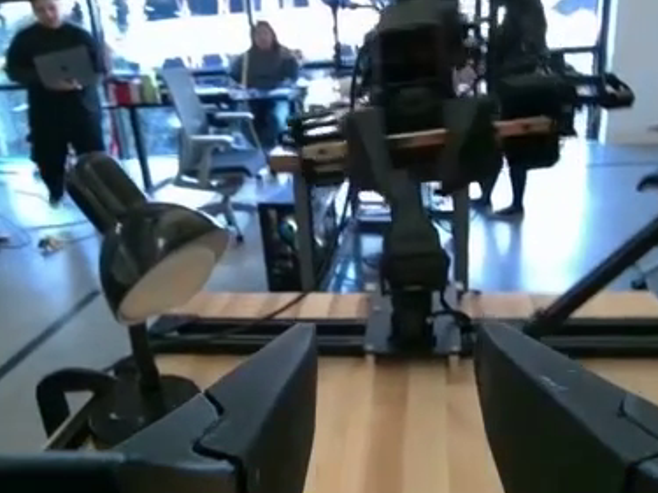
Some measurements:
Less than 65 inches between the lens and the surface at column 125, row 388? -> yep
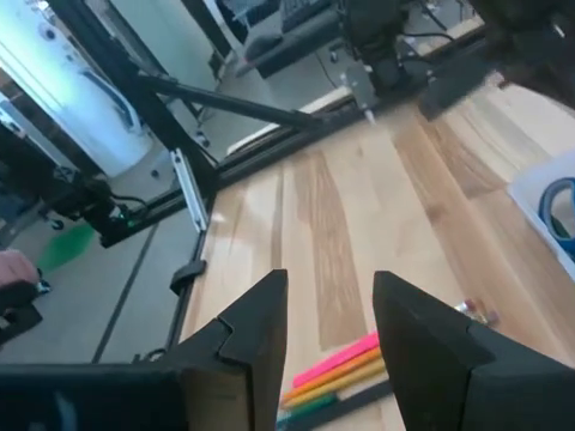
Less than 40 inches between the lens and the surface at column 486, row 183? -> yep
